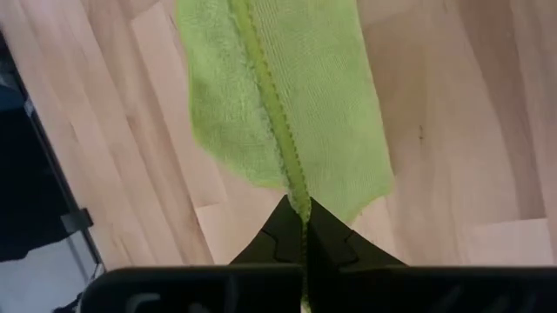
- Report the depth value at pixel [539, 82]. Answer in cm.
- 16.4 cm
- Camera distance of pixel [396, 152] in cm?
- 20.4 cm
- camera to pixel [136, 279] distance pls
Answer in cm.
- 3.5 cm
